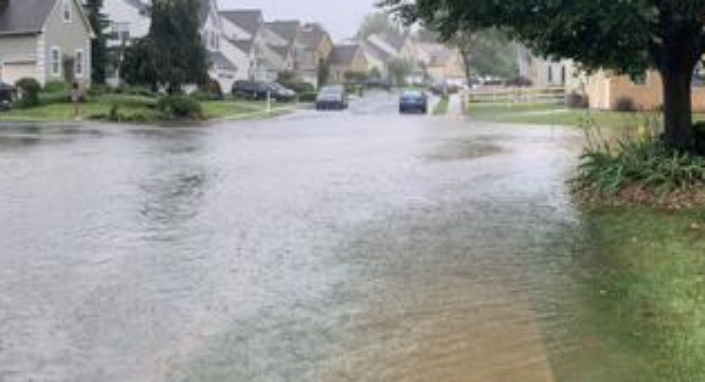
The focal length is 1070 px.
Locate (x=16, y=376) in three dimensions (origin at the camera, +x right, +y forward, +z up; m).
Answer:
(-2.31, 7.12, -1.28)

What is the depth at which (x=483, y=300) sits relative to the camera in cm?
988

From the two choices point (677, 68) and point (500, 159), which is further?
point (500, 159)

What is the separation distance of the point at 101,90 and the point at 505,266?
163 feet

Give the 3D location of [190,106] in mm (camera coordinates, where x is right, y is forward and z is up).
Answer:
(-7513, 49205, 3931)

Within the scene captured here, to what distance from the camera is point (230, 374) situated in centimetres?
739

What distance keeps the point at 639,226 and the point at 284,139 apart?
2151cm

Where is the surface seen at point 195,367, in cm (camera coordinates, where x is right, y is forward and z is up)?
(-112, 751, -125)

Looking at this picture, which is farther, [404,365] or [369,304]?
[369,304]

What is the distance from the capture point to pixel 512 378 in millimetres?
7397

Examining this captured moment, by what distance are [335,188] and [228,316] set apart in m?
10.6

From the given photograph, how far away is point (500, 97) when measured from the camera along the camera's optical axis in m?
74.7

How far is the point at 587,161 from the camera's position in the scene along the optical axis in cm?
1911

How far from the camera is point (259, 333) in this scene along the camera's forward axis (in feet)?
28.0

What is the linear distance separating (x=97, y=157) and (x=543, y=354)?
19386 millimetres

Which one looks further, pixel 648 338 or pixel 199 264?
pixel 199 264

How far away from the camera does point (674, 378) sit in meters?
7.25

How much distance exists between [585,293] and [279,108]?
5527 centimetres

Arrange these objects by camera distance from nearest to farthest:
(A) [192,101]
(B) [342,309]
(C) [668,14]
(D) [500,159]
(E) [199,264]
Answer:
(B) [342,309]
(E) [199,264]
(C) [668,14]
(D) [500,159]
(A) [192,101]

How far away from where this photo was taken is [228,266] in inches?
451

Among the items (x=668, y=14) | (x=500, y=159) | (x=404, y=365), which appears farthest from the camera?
(x=500, y=159)

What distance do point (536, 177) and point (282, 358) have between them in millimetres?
14216

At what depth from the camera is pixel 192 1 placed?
61.5 meters
